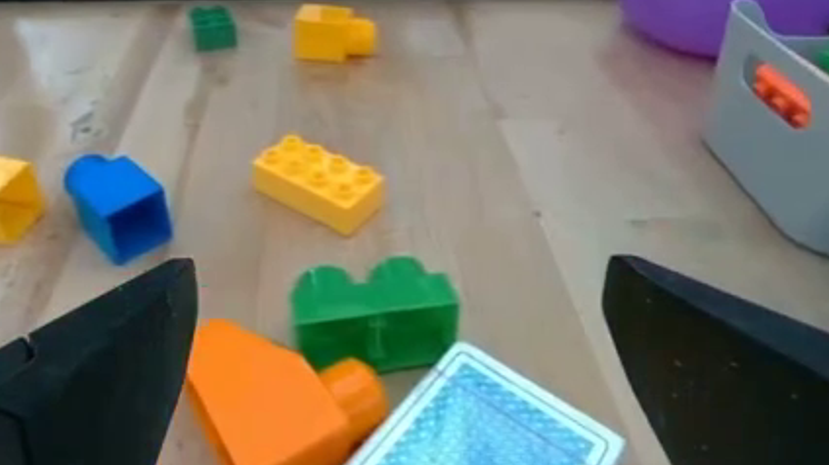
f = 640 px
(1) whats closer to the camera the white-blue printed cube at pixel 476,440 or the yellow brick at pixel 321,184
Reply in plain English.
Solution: Weighing the white-blue printed cube at pixel 476,440 against the yellow brick at pixel 321,184 for camera distance, the nearer is the white-blue printed cube.
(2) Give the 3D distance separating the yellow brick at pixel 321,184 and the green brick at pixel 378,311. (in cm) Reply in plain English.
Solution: The yellow brick at pixel 321,184 and the green brick at pixel 378,311 are 9.4 centimetres apart.
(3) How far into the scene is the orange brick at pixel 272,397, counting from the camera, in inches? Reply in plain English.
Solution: The camera is separated from the orange brick at pixel 272,397 by 8.2 inches.
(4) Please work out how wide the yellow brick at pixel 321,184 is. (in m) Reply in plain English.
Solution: The breadth of the yellow brick at pixel 321,184 is about 0.037 metres.
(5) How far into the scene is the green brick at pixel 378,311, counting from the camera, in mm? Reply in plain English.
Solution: Measured from the camera, the green brick at pixel 378,311 is 237 millimetres away.
